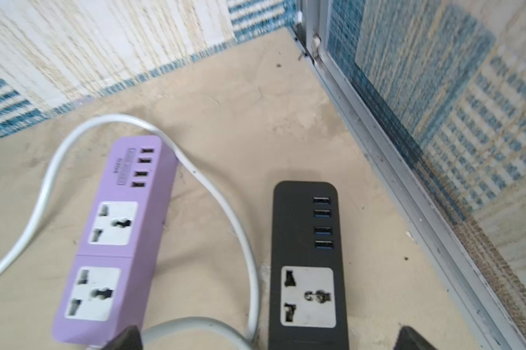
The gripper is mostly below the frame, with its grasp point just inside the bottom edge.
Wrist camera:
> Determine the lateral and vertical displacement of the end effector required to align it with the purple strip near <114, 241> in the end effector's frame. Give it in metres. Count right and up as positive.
[-0.12, -0.03]
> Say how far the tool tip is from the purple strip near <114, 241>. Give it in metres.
0.16
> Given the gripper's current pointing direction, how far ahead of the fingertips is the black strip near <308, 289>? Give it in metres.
0.07
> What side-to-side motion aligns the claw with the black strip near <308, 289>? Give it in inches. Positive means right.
1
